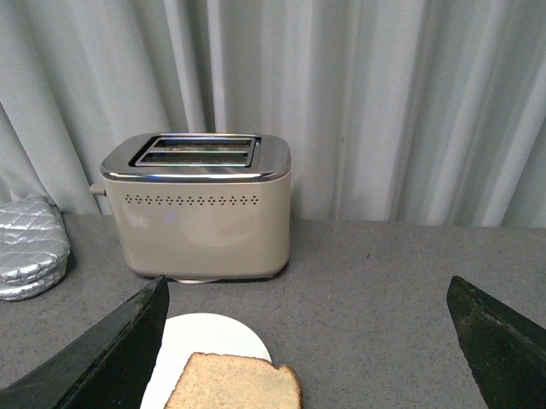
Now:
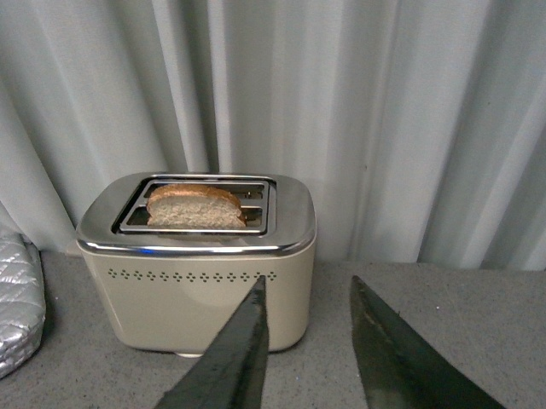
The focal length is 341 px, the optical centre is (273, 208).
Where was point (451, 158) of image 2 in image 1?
[414, 127]
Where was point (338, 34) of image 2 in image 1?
[310, 17]
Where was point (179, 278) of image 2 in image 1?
[181, 201]
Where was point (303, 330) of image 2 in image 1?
[284, 260]
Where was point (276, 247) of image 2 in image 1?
[258, 175]
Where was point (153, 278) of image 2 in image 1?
[160, 202]
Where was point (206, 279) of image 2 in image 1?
[202, 203]
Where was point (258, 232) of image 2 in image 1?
[244, 165]
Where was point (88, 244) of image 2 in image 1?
[110, 174]
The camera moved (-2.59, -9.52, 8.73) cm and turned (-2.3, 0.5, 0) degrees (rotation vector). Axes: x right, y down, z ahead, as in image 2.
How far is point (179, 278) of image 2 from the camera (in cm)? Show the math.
Same point in image 1: (181, 201)
Lens distortion: small
With the camera's turn undone = (181, 201) rotated by (2.3, -0.5, 0) degrees = (178, 187)
Disparity in y = 187 - 278 = -91 px
Pixels from centre = 187 - 208 = -21 px
Depth = (focal length * move down - pixels from centre * move ahead) / disparity = (341 * (-9.52) - (-21) * 8.73) / (-91) = (-3246.32 - (-183.33)) / (-91) = -3062.99 / (-91) = 33.7 cm
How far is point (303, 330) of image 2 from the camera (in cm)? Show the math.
Same point in image 1: (284, 260)
Lens distortion: small
With the camera's turn undone = (284, 260) rotated by (2.3, -0.5, 0) degrees = (281, 246)
Disparity in y = 246 - 330 = -84 px
Pixels from centre = 246 - 208 = 38 px
Depth = (focal length * move down - pixels from centre * move ahead) / disparity = (341 * (-9.52) - 38 * 8.73) / (-84) = (-3246.32 - 331.74) / (-84) = -3578.06 / (-84) = 42.6 cm
